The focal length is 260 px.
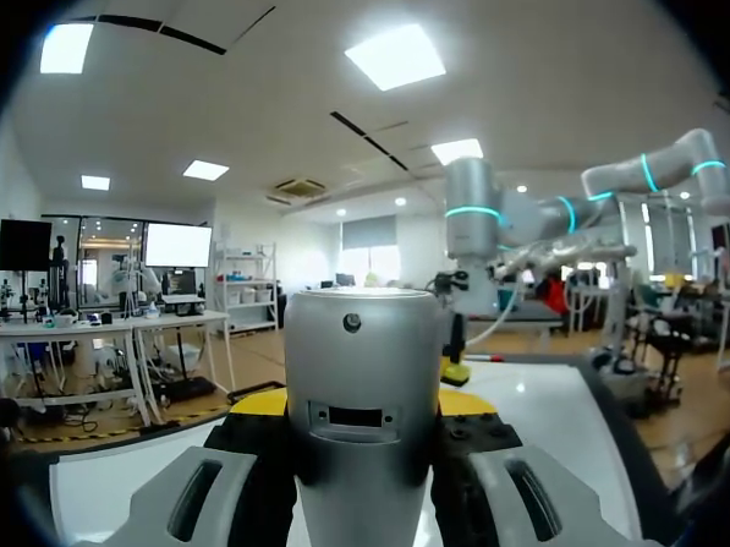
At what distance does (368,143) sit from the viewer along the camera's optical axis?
9.565 feet

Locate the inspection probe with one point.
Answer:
(362,345)

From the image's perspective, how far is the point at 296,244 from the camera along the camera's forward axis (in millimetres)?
5742

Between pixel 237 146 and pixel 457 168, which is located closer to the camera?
pixel 457 168

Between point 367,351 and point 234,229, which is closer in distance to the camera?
point 367,351

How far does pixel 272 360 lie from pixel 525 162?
4.44 metres

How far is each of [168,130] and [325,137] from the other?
1891 mm

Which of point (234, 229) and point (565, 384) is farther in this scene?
point (234, 229)

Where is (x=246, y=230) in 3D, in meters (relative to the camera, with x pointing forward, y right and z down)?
(4.821, -2.400, -0.875)

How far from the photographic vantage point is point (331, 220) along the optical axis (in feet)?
20.01

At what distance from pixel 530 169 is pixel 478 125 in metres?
1.47

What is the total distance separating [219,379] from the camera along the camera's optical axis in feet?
7.18

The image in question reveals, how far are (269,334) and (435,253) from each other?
142.35 inches

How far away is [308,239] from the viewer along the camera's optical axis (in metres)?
5.97

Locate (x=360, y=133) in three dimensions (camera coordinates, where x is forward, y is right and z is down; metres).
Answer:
(2.641, -0.059, -1.583)

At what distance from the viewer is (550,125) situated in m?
1.98

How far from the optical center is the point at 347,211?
5.45m

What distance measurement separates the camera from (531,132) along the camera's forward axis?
2238 mm
